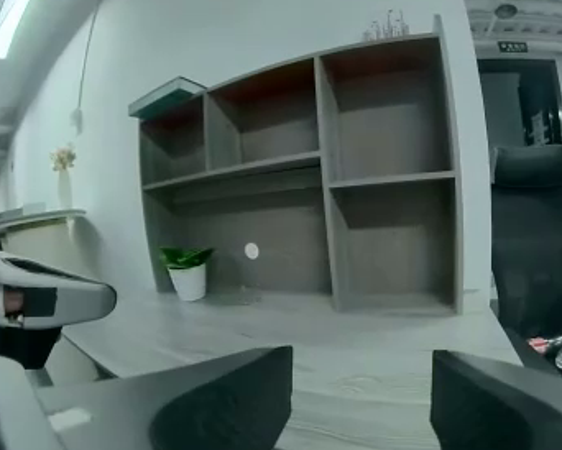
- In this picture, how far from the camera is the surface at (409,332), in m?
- 0.369 m.
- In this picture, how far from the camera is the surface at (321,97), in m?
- 0.470 m.
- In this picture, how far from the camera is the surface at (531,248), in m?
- 0.519 m.
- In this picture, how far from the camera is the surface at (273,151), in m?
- 0.681 m.
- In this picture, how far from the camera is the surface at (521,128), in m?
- 2.084 m.
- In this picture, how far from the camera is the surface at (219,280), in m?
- 0.846 m.
